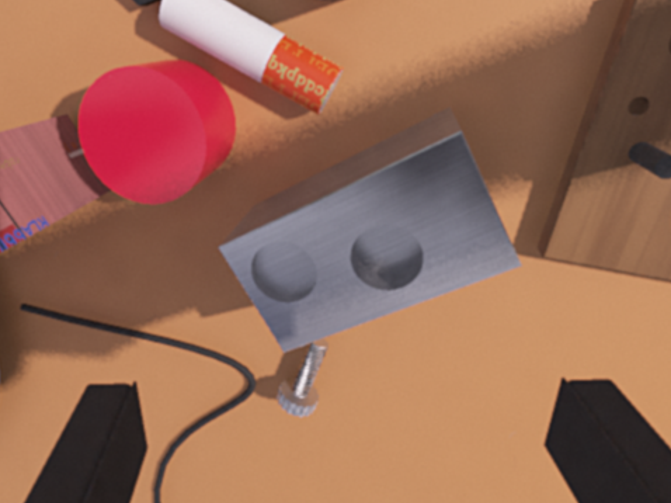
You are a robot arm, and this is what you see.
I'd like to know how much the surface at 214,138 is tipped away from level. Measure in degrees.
90
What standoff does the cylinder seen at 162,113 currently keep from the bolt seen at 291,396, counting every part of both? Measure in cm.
8.4
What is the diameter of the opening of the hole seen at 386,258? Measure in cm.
2.3
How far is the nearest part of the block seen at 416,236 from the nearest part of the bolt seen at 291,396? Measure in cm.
1.8
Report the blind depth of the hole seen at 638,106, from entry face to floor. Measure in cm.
0.3
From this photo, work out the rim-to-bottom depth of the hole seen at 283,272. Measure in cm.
0.5
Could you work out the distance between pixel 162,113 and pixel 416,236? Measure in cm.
9.4
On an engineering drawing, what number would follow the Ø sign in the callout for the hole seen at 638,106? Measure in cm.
0.6
